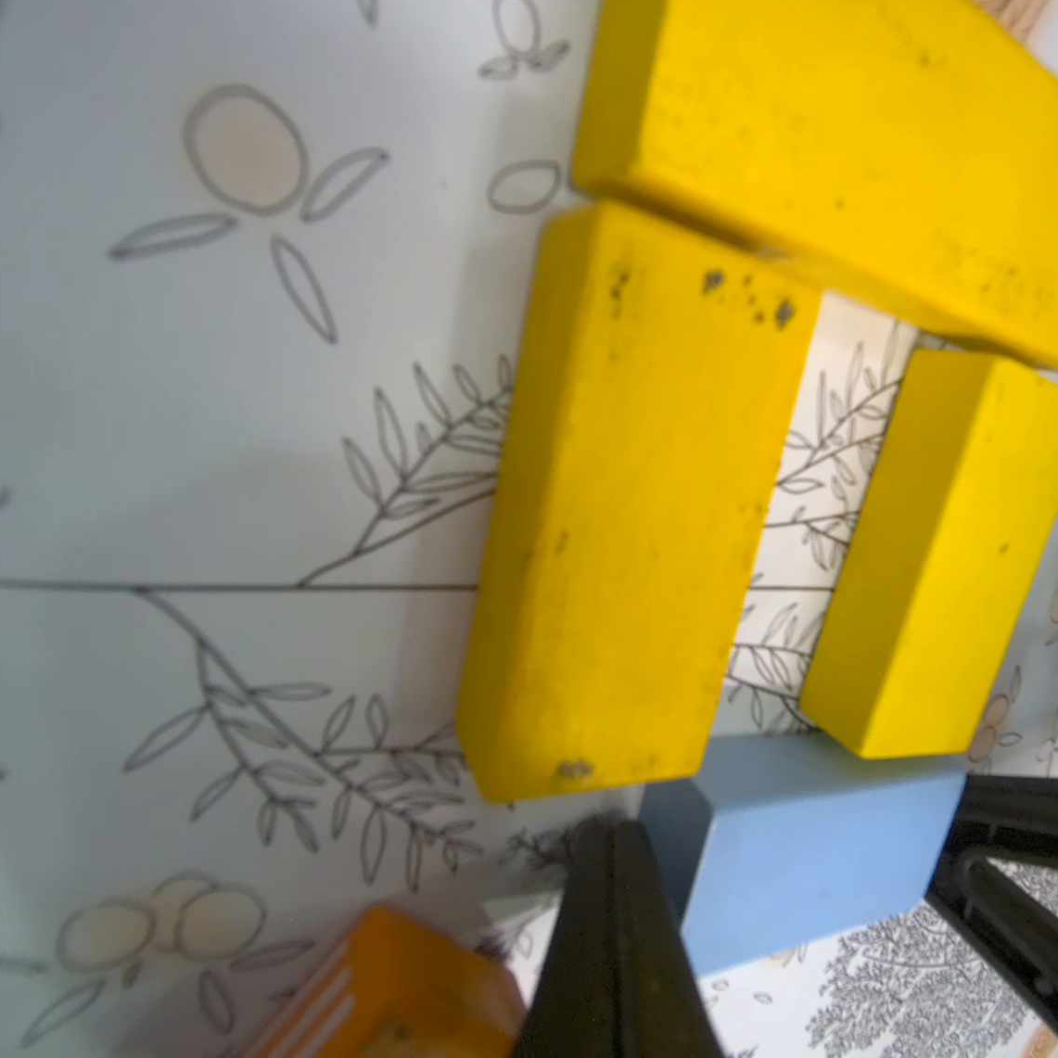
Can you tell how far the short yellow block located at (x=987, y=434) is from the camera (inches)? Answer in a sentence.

From the viewpoint of this photo, the short yellow block located at (x=987, y=434) is 3.6 in away.

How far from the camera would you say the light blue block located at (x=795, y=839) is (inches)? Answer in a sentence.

In this image, the depth of the light blue block located at (x=795, y=839) is roughly 3.7 in.

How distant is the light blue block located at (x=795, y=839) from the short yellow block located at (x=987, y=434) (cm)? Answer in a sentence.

The short yellow block located at (x=987, y=434) and the light blue block located at (x=795, y=839) sit about 6.2 cm from each other.

